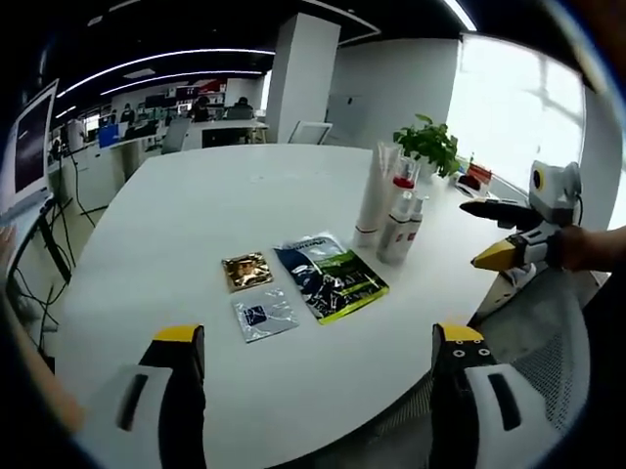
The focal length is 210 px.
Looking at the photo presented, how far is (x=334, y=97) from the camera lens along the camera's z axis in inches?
128.65

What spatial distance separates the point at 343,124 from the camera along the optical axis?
326.8cm

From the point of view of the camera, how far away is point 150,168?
61.2 cm

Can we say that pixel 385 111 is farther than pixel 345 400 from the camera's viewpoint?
Yes

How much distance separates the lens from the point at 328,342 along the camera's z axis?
0.208 metres

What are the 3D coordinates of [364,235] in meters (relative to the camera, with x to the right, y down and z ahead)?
(0.081, 0.004, 0.354)

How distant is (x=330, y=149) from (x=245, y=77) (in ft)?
19.337

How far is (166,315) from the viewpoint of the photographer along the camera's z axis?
0.189 meters

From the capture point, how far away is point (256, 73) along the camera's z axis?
469.1 cm

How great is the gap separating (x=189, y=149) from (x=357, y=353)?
2.375 m

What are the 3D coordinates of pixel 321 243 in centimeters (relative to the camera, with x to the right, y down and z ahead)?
(0.6, 1.7, 35.3)

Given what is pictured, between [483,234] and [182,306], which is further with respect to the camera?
[483,234]

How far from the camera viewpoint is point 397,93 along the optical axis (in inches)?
90.28

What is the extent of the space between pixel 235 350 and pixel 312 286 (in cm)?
13.2

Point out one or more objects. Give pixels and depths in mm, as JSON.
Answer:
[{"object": "white worktop", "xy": [196, 225], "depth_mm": 350}]

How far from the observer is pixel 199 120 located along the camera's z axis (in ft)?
8.559

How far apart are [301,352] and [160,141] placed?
6.279m

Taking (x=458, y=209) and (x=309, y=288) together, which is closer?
(x=309, y=288)
